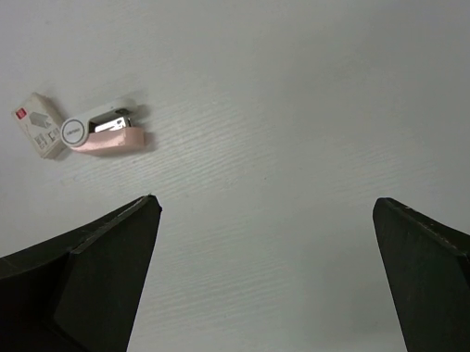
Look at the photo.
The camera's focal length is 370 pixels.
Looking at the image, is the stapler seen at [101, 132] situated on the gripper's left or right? left
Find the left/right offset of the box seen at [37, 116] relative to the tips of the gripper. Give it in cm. left 20.3
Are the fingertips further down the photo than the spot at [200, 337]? no
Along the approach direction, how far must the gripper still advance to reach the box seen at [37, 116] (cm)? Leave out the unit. 15.4
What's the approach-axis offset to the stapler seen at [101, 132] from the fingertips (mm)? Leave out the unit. 129
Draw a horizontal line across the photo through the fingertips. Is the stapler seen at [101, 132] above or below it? above
